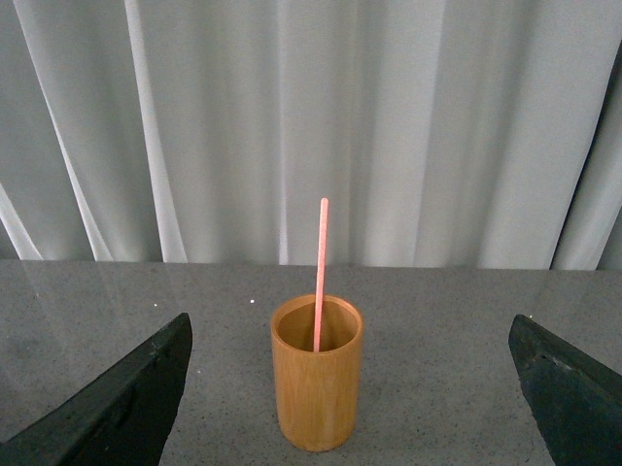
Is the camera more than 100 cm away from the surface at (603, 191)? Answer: nope
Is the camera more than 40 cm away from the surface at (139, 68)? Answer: yep
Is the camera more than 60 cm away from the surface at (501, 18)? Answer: nope
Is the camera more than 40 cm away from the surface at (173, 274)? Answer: yep
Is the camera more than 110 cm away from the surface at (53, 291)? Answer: nope
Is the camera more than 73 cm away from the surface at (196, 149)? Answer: nope
